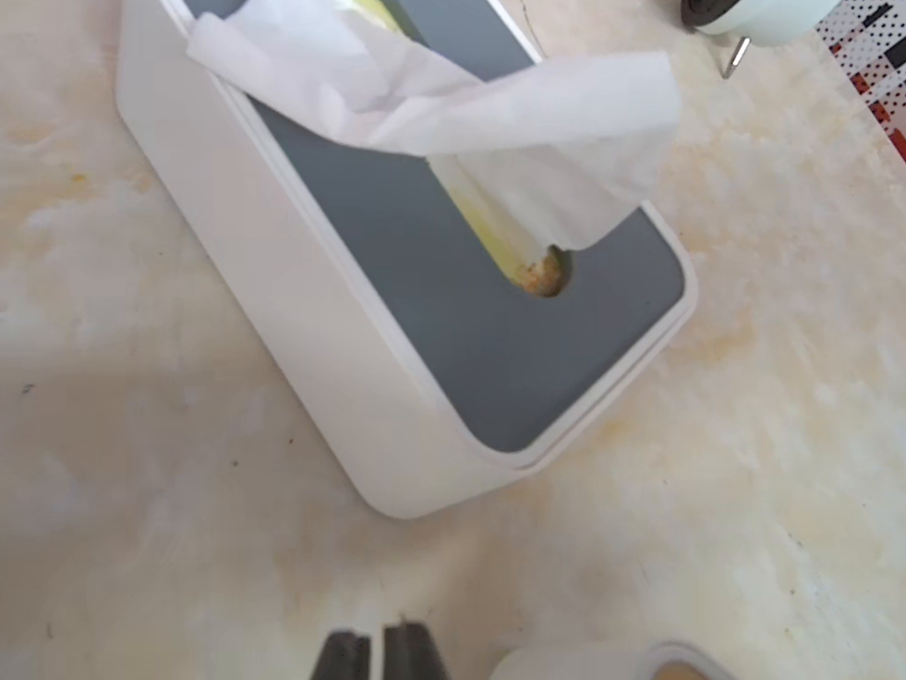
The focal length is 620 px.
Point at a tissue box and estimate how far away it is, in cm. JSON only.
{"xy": [451, 378], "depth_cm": 15.3}
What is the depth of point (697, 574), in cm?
23.8
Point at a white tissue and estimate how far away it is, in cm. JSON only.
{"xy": [556, 136], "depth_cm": 13.4}
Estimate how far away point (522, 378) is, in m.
0.163
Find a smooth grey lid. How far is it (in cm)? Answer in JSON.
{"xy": [513, 351], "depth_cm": 16.5}
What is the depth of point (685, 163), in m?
0.357
